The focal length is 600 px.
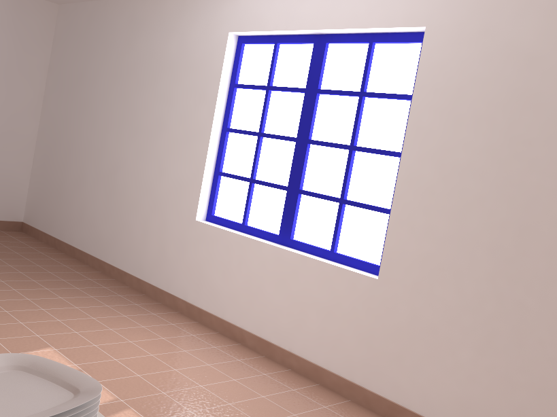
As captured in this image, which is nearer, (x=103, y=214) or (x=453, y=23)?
(x=453, y=23)

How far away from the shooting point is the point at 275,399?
328 cm

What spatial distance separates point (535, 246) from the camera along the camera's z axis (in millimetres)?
2776

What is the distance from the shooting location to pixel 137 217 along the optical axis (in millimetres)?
5152

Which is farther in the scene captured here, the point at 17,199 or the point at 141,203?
the point at 17,199

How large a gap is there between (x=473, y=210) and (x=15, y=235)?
5.07 meters

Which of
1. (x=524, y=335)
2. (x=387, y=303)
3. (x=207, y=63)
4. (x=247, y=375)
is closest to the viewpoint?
(x=524, y=335)

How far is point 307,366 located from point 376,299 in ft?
2.16

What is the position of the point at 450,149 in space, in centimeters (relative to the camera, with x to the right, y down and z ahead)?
(90, -31, 312)

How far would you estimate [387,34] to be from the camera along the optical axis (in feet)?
11.7

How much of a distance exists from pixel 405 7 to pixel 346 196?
3.85ft

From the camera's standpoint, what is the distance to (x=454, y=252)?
3065mm

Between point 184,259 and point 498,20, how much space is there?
2.81 m

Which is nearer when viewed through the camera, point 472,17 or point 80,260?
point 472,17

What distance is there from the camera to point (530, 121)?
111 inches

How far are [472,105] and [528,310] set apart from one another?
105cm

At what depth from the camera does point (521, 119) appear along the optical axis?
2.86 m

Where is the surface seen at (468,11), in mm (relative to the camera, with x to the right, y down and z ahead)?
(999, -1036, 3096)

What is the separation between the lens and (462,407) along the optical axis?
298 centimetres

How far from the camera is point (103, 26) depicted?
582cm

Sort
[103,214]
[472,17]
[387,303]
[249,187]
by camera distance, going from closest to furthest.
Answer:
[472,17]
[387,303]
[249,187]
[103,214]

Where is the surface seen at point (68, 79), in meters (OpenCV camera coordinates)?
(-2.16, -1.33, 6.25)

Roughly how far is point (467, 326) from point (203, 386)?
142 centimetres
